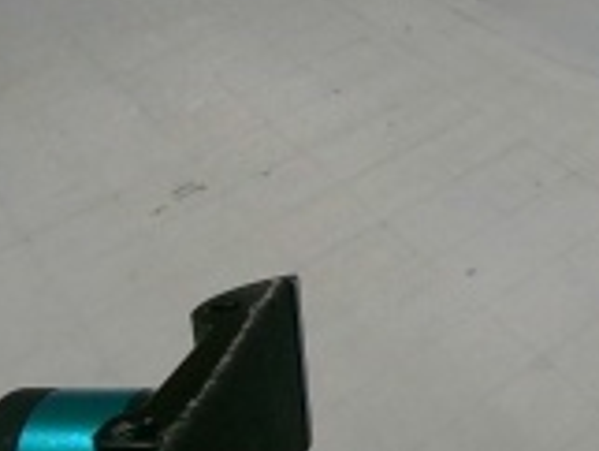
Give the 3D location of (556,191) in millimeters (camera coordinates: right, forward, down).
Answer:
(65, 199, -9)

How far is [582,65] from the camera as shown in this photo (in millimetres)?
238

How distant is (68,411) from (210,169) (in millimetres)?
158

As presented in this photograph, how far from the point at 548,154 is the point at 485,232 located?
1.36 inches

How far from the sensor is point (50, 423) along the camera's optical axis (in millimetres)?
81

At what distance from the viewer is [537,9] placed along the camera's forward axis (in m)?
0.268

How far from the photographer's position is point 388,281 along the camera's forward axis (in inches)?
7.42

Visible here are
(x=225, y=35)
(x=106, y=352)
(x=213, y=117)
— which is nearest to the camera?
(x=106, y=352)

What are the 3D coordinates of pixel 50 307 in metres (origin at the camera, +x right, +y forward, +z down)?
(-0.057, 0.207, 0.020)

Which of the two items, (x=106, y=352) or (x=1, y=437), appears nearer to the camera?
(x=1, y=437)

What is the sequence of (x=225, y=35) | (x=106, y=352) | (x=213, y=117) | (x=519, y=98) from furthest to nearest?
(x=225, y=35) > (x=213, y=117) > (x=519, y=98) > (x=106, y=352)

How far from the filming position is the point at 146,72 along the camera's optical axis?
28.2 cm

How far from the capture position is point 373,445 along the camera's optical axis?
157 millimetres

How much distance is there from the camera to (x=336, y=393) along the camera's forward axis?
0.552 ft

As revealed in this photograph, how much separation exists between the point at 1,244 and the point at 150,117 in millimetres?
58

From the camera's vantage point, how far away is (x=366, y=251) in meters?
0.198

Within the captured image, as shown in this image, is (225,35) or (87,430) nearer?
(87,430)

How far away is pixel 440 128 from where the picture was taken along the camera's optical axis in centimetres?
22.9

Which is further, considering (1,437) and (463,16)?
(463,16)

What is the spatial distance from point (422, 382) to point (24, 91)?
0.179m

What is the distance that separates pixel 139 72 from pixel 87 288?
97 mm

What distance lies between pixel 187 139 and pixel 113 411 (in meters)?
0.173

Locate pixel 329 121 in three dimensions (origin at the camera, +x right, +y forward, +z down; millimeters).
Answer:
(10, 242, -30)
